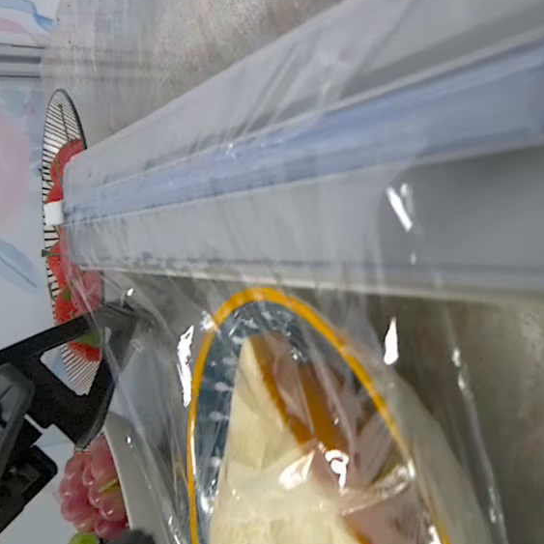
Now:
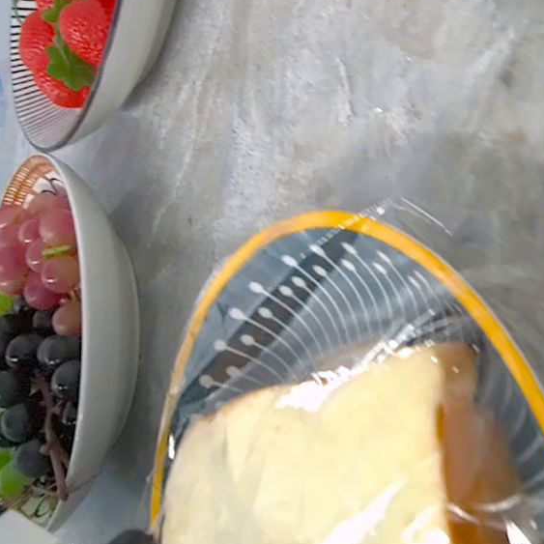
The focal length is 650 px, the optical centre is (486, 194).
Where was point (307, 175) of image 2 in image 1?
hidden
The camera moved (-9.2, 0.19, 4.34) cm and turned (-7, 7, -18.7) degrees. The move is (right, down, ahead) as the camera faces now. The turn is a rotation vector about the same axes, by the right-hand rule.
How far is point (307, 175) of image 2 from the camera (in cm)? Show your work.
Same point in image 1: hidden, so can't triangulate
Estimated depth ≈ 26.2 cm
